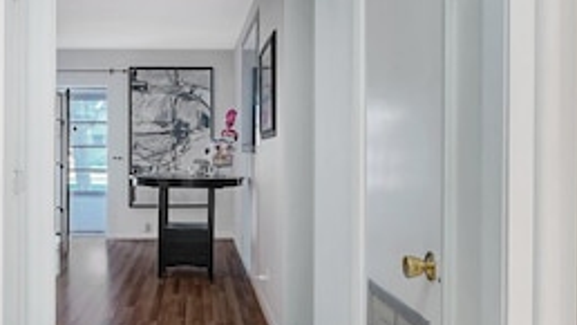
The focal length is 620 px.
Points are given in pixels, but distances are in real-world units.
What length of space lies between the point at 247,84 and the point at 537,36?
495 centimetres

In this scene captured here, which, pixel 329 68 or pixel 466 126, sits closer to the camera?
pixel 466 126

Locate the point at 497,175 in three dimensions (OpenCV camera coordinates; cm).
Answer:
(33, 2, 108)

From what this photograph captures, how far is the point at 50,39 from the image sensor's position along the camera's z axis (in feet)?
7.58

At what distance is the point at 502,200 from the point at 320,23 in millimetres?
1769

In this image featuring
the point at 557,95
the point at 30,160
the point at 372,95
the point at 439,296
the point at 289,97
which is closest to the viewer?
the point at 557,95

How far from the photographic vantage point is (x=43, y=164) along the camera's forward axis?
2.35 m

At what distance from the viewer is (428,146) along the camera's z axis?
54.9 inches

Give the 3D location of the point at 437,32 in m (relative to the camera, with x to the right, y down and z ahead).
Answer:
(0.30, -0.27, 1.35)

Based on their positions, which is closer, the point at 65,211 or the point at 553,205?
the point at 553,205

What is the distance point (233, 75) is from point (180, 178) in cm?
241

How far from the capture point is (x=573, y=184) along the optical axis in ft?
3.51

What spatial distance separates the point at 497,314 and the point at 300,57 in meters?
2.84

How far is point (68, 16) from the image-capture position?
532 centimetres

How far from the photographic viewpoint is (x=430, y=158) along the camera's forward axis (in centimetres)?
138

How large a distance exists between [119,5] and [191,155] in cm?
262

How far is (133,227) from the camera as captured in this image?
7.33 m

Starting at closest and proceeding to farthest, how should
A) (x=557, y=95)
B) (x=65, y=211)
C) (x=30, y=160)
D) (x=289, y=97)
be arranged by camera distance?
(x=557, y=95)
(x=30, y=160)
(x=289, y=97)
(x=65, y=211)

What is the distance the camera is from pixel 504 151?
1060 mm

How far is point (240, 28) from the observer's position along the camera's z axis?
20.1ft

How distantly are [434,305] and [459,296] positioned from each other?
11cm

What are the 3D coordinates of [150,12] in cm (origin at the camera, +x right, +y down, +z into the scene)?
(-121, -130, 525)

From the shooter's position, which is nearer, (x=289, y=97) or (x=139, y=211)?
(x=289, y=97)
